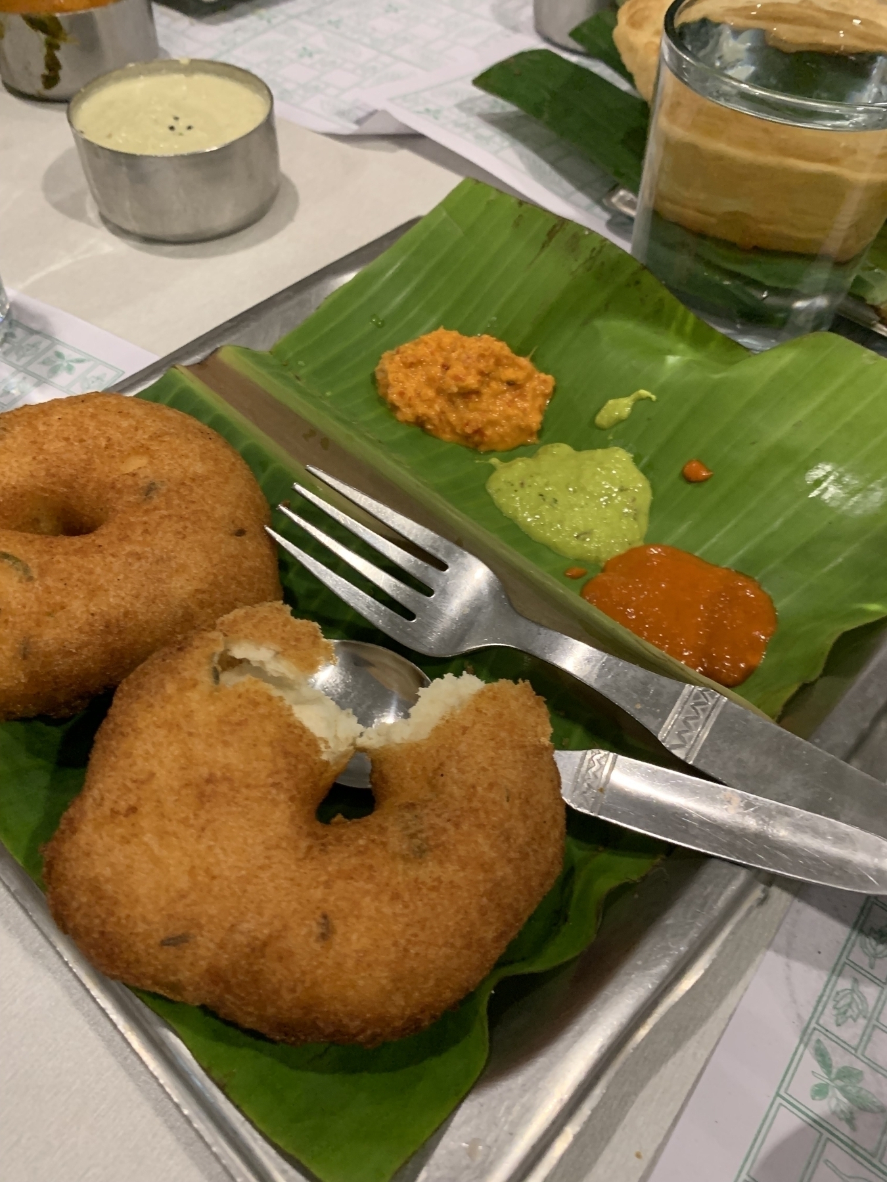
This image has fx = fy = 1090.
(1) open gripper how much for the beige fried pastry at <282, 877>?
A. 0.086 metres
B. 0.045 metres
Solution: A
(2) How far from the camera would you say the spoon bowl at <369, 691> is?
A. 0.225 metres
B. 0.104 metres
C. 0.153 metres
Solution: A
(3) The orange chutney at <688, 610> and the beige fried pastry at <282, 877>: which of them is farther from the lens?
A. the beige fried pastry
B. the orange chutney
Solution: B
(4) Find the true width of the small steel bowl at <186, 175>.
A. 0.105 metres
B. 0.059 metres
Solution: B
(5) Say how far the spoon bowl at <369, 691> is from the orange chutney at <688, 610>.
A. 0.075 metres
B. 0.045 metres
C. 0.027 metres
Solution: A
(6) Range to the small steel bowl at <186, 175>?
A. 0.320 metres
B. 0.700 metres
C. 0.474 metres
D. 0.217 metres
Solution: A
